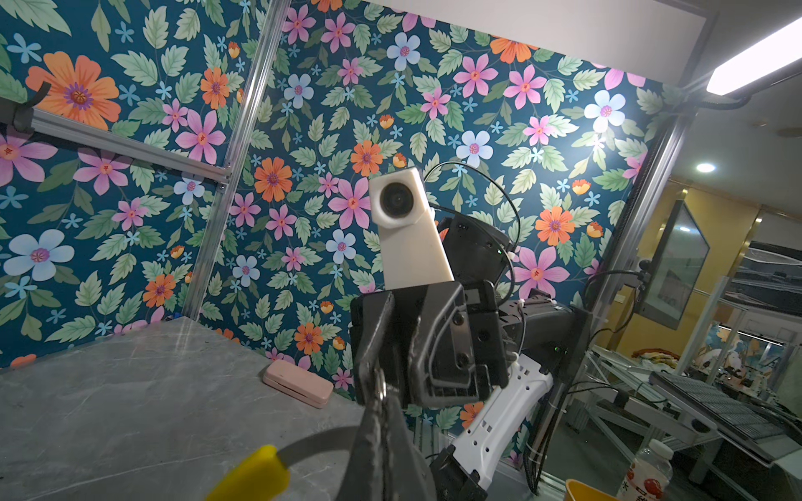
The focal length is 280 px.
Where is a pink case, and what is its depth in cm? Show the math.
Location: (288, 378)
Opposite edges: (267, 368), (329, 397)
Size in the image = sqrt((329 - 267)**2 + (397 - 368)**2) = 68 px
Actual size ~ 16.2 cm
Depth = focal length * actual size / size in the image = 280 * 16.2 / 68 = 66.7 cm
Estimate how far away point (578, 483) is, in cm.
63.6
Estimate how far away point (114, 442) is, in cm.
42.6
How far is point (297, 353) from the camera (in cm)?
82.5
